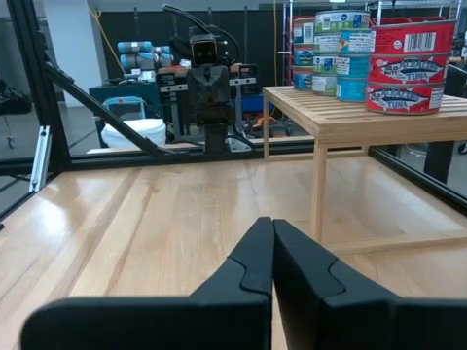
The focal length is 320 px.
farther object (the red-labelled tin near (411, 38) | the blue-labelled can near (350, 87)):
the blue-labelled can
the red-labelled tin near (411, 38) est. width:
0.029 m
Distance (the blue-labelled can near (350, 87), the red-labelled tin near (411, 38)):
0.123 m
